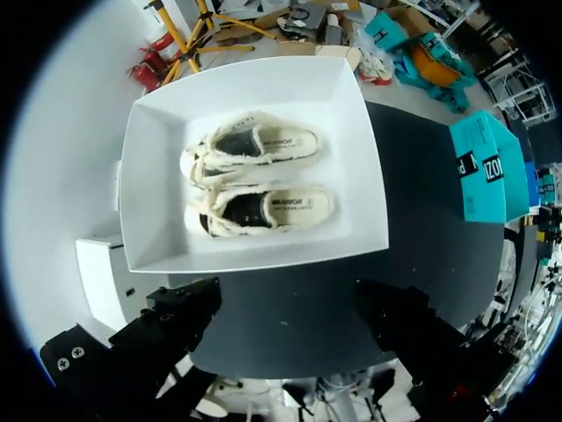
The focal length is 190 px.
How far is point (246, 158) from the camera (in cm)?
23.9
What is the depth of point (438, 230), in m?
0.348
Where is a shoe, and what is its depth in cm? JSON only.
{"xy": [258, 140], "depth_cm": 25.2}
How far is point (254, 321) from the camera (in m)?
0.346
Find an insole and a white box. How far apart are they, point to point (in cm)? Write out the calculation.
Insole: at (299, 206), depth ≈ 31.2 cm
White box: at (313, 92), depth ≈ 30.2 cm
Offset in the image plane ≈ 22.5 cm
Depth offset = 31.2 − 30.2 = 1.0 cm
Total distance = √(offset in the image plane² + depth offset²) = √(22.5² + 1.0²) = 22.5 cm
